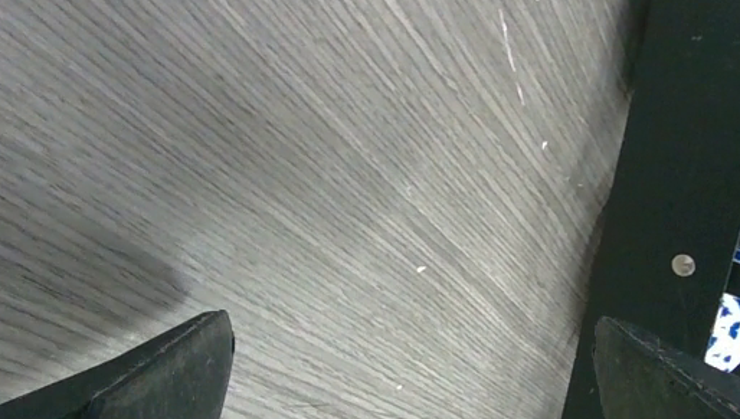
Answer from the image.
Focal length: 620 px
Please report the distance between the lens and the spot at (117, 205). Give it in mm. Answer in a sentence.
The depth of the spot at (117, 205) is 143 mm.

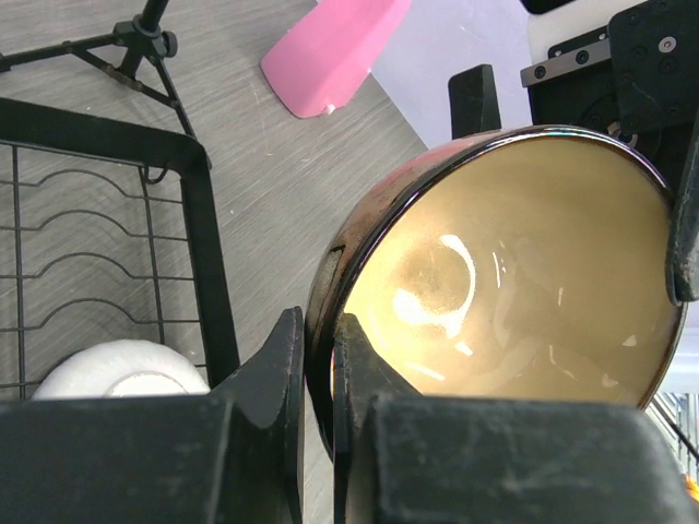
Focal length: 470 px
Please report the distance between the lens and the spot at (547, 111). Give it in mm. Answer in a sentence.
The depth of the spot at (547, 111) is 243 mm.

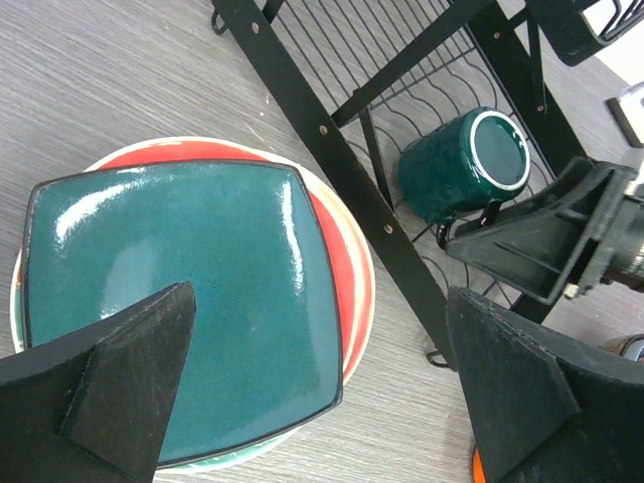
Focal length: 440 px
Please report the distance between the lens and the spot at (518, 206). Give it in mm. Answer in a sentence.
The depth of the spot at (518, 206) is 362 mm.

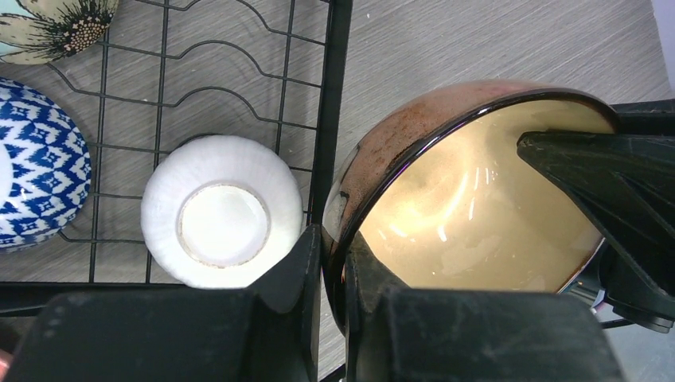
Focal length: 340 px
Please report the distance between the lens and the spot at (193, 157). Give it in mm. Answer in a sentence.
The depth of the spot at (193, 157) is 221 mm.

